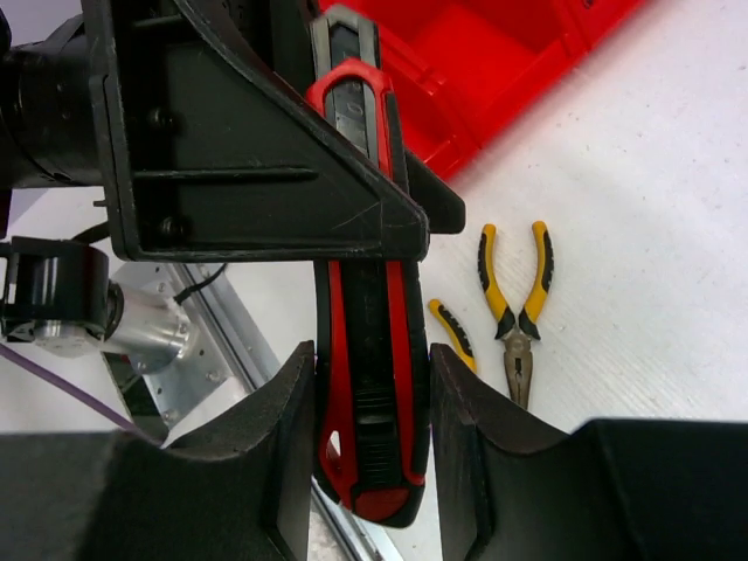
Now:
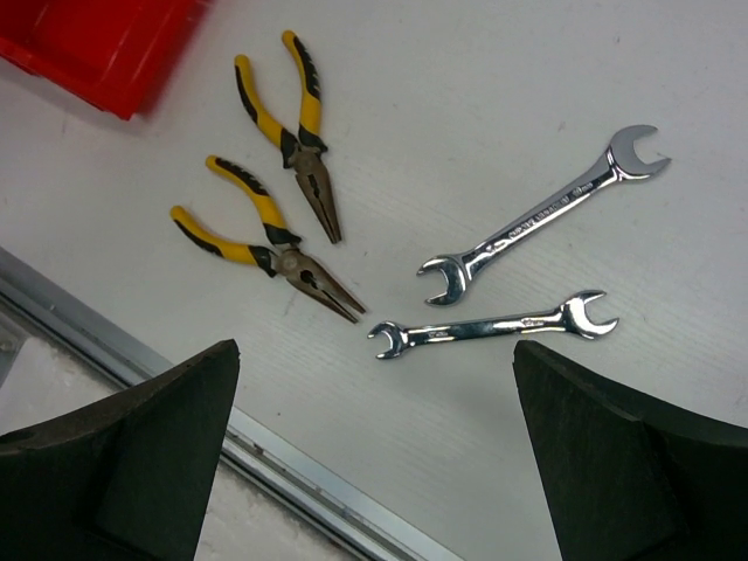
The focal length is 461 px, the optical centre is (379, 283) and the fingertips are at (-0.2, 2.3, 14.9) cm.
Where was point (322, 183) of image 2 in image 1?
[526, 370]
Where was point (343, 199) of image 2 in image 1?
[538, 388]
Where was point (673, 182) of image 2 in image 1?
out of view
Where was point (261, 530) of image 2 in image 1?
out of view
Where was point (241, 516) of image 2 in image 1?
out of view
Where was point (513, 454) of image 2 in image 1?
out of view
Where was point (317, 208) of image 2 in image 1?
[513, 389]
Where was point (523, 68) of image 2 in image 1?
out of view
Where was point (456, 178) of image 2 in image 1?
[653, 420]
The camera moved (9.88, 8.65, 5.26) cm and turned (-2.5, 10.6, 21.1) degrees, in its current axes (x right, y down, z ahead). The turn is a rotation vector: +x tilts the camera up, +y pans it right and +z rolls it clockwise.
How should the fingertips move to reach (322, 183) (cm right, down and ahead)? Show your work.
In image 1: (526, 370)
Lens distortion: small
Without the rotation = (526, 370) rotated by (2.5, -10.6, -21.1) degrees = (454, 306)
Parallax in x = 454 − 322 = 132 px
Pixels from centre = 454 − 379 = 75 px
Depth = (focal length × move right − pixels from centre × move ahead) / parallax = (461 × 9.88 − 75 × 5.26) / 132 = (4554.68 − 394.5) / 132 = 4160.18 / 132 = 31.5 cm
Right of the camera = (x − centre x) × depth / focal length = (322 − 379) × 31.5 / 461 = -3.9 cm
Down from the camera = (y − centre y) × depth / focal length = (183 − 283) × 31.5 / 461 = -6.8 cm
Offset = (right, down, depth) − fingertips = (-3.9, -6.8, 31.5) − (-0.2, 2.3, 14.9) = (-3.7, -9.1, 16.6) cm
Would the fingertips close on that exact spot? no
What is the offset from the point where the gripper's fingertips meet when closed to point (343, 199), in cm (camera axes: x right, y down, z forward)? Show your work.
In image 1: (538, 388)
Lens distortion: small
Without the rotation = (538, 388) rotated by (2.5, -10.6, -21.1) degrees = (470, 317)
Parallax in x = 470 − 343 = 127 px
Pixels from centre = 470 − 379 = 91 px
Depth = (focal length × move right − pixels from centre × move ahead) / parallax = (461 × 9.88 − 91 × 5.26) / 127 = (4554.68 − 478.66) / 127 = 4076.02 / 127 = 32.1 cm
Right of the camera = (x − centre x) × depth / focal length = (343 − 379) × 32.1 / 461 = -2.5 cm
Down from the camera = (y − centre y) × depth / focal length = (199 − 283) × 32.1 / 461 = -5.8 cm
Offset = (right, down, depth) − fingertips = (-2.5, -5.8, 32.1) − (-0.2, 2.3, 14.9) = (-2.3, -8.1, 17.2) cm
Would the fingertips close on that exact spot? no
